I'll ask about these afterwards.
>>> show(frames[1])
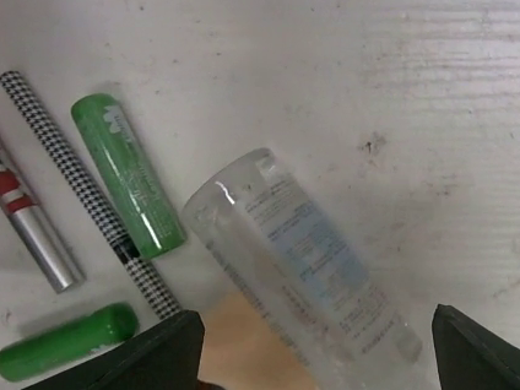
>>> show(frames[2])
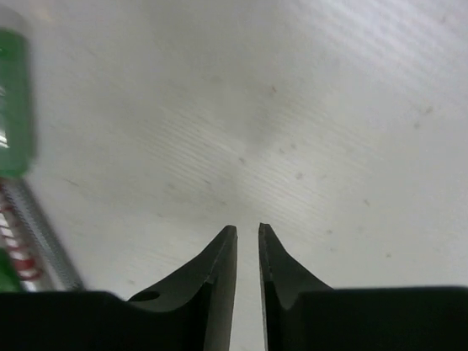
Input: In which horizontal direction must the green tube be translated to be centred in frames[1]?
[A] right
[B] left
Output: A
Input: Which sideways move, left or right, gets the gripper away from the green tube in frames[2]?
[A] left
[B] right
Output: B
